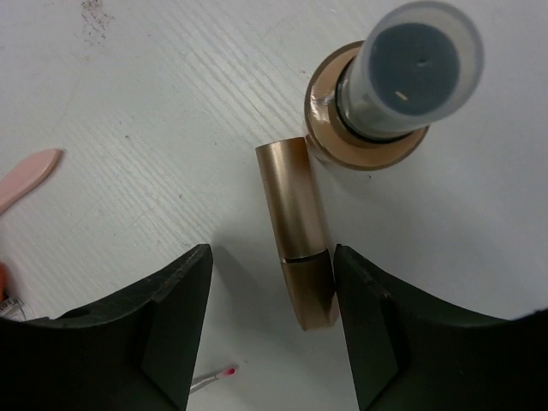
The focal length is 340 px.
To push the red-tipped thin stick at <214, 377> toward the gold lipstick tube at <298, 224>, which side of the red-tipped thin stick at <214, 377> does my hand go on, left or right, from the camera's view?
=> left
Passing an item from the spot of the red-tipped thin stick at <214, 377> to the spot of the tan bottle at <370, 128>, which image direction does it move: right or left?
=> right
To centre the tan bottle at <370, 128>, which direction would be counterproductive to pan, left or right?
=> left
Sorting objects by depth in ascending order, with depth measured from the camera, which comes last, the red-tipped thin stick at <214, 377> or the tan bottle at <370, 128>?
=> the red-tipped thin stick
